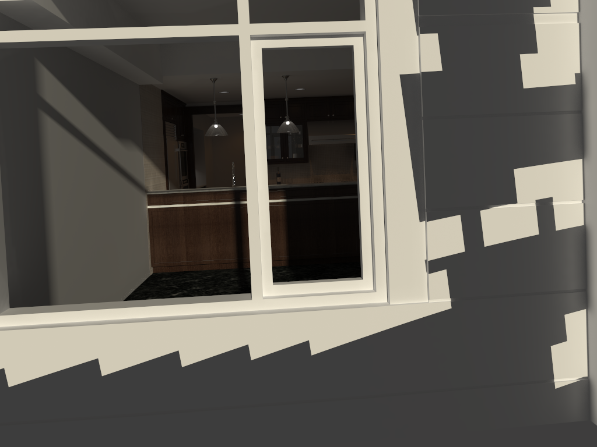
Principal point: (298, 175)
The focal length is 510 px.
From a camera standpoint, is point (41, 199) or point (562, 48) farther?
point (41, 199)

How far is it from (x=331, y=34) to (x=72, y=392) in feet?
8.28

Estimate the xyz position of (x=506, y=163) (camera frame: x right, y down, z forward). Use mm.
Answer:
(1223, -65, 3019)

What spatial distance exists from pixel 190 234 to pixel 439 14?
479cm

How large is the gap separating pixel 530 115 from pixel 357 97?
1020mm

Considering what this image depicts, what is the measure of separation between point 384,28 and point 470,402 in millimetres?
2255

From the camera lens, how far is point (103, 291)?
16.3ft

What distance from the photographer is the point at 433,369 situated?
3024 mm

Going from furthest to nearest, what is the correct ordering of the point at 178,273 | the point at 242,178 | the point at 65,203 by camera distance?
the point at 242,178 > the point at 178,273 > the point at 65,203

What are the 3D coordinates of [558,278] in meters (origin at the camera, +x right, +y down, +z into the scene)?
(1.55, 0.62, 3.07)

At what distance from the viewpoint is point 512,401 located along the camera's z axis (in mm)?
3073

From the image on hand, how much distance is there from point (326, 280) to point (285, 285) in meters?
0.25

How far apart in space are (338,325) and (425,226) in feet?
2.52

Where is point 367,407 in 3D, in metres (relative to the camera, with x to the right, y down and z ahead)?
(0.40, 1.35, 3.00)

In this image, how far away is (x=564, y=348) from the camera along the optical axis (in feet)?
10.1

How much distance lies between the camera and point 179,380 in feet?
9.57

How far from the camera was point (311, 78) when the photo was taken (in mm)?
7485

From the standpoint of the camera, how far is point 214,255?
22.5ft

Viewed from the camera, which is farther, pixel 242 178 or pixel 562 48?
pixel 242 178

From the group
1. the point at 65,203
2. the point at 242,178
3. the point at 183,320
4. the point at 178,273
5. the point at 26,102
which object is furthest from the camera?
the point at 242,178

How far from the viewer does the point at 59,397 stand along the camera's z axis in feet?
9.45

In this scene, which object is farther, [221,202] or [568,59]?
[221,202]

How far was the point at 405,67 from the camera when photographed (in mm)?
2974
